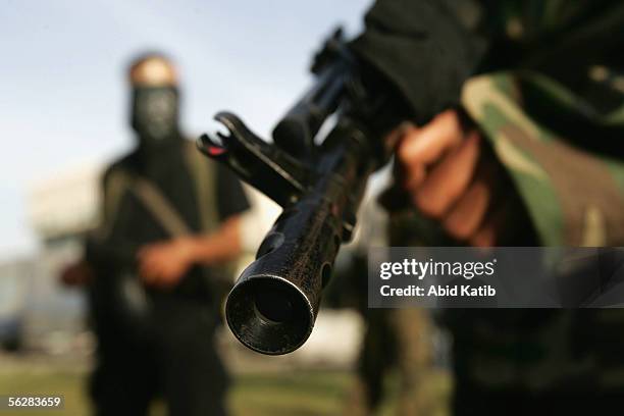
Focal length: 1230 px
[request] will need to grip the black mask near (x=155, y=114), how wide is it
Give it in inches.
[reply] 5.9 inches.
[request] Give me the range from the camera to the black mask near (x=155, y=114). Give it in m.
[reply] 3.151 meters.
